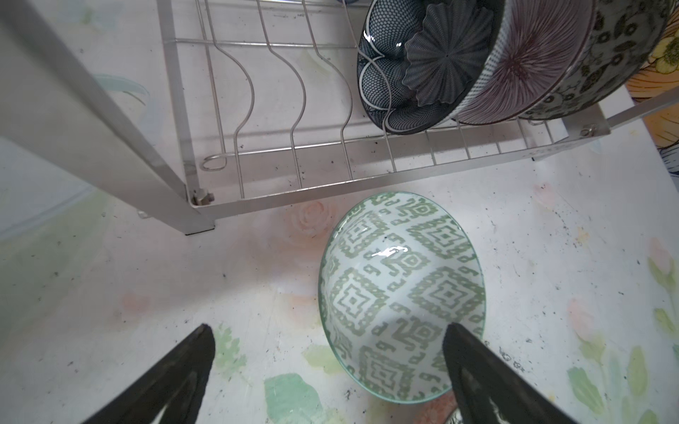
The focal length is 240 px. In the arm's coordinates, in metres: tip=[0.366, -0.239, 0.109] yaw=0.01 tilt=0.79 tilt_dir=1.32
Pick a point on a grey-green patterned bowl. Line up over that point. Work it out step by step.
Grey-green patterned bowl: pixel (401, 278)
Spot straight below the gripper: (297, 312)
Gap right in the image ≈ 0.085 m
Gap up in the image ≈ 0.022 m
Image right, in the arm's axes = (cos(yaw), sin(yaw)) = (cos(0.01), sin(0.01)) = (1.000, 0.010)
Image up, in the arm's axes = (-sin(yaw), cos(yaw)) = (-0.010, 1.000)
Move = gap right × image right + gap up × image up = 0.085 × (1.000, 0.010) + 0.022 × (-0.010, 1.000) = (0.085, 0.023) m
Target = tip + move = (0.366, -0.239) + (0.085, 0.023) = (0.451, -0.216) m
Length of the move = √(0.085² + 0.023²) = 0.088 m
Already lined up (within 0.02 m)? 0.088 ≥ 0.02, so no
